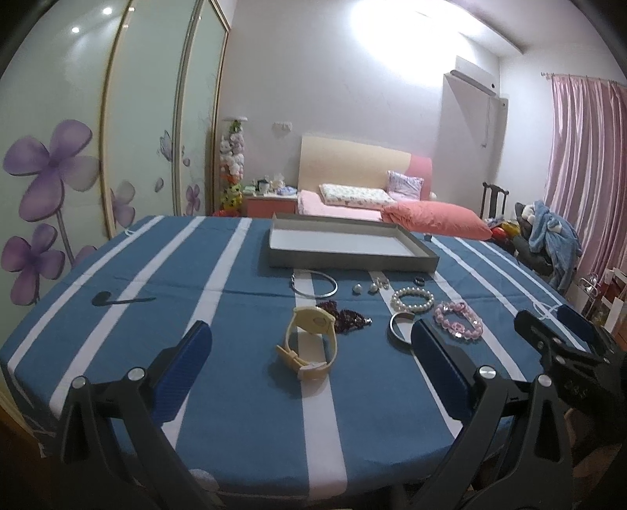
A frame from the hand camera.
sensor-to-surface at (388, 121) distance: 86 in
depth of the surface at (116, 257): 14 in
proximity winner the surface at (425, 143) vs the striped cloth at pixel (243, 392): the striped cloth at pixel (243, 392)
